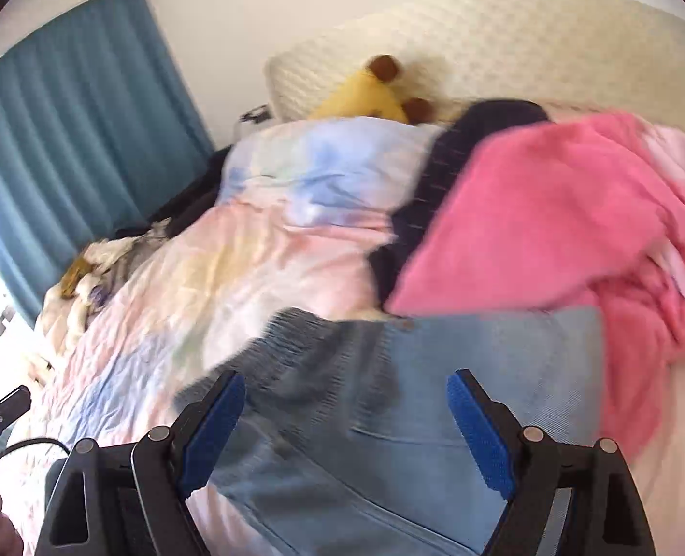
**depth of the point at 340,229**
That's 21.3 inches.

**depth from camera for the point at 458,480**
Estimated at 6.1 inches.

**distance camera the point at 490,355**
Estimated at 7.9 inches.

**The point at 406,358 or the point at 175,94, farther from camera?**
the point at 175,94

**whether the point at 175,92 is farther from the viewer than the point at 498,483**
Yes.

